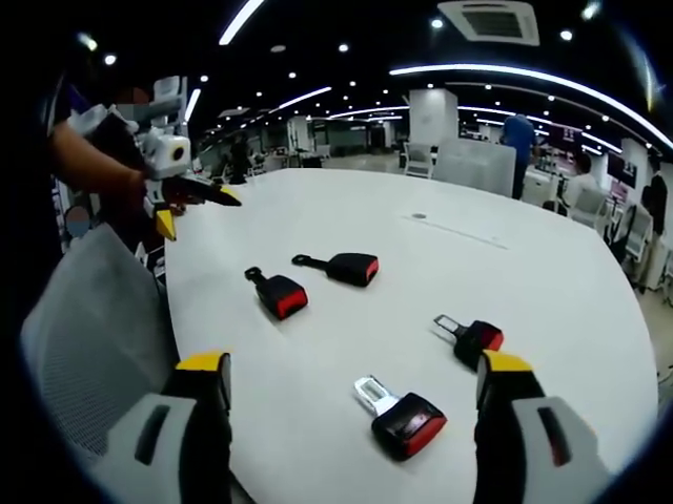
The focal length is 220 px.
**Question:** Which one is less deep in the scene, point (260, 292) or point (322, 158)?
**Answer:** Point (260, 292) is closer to the camera.

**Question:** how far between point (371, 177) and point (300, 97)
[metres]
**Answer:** It comes to 5.66 metres.

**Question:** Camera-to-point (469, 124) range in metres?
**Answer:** 4.97 metres, roughly.

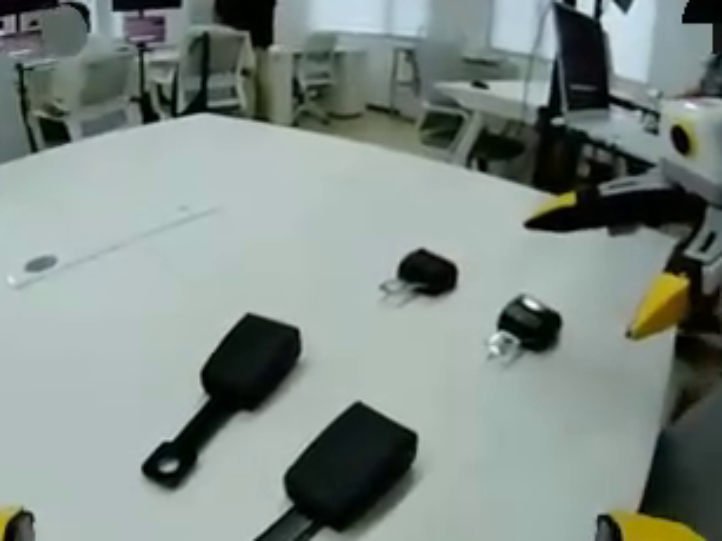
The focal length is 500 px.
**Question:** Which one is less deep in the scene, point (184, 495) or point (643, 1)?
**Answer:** Point (184, 495) is closer to the camera.

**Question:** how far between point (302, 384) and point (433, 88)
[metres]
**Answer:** It comes to 2.16 metres.

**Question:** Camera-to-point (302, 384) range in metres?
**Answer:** 0.35 metres, roughly.

